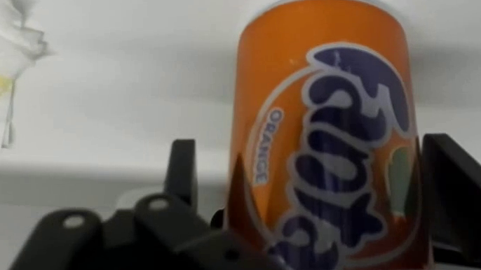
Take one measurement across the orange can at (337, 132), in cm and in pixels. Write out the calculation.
Real span ≈ 5.3 cm
Opposite edges: (230, 141), (416, 127)
Apparent span = √((416 − 230)² + (141 − 127)²) = 187 px
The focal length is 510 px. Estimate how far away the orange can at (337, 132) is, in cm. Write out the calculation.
Distance = focal length × real span ÷ apparent span = 510 × 5.3 ÷ 187 = 14.5 cm
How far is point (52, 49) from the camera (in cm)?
19.9
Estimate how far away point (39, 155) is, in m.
0.301
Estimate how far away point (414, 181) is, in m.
0.138
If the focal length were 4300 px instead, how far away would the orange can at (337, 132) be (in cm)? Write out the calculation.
Distance = focal length × real span ÷ apparent span = 4300 × 5.3 ÷ 187 = 121.9 cm
